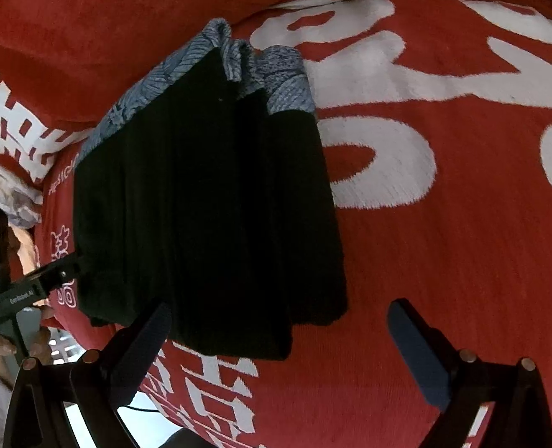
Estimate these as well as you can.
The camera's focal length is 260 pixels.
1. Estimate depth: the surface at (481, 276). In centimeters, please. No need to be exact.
Looks like 11 cm.
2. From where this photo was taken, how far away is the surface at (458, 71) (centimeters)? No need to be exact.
Its depth is about 11 cm.
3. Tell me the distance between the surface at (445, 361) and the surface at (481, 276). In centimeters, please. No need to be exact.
Best guess: 8 cm.
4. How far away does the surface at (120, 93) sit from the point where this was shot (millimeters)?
Close to 275 mm.
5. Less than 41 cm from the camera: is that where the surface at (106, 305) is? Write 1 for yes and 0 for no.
1
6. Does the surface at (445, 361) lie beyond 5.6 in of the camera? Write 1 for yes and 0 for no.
0
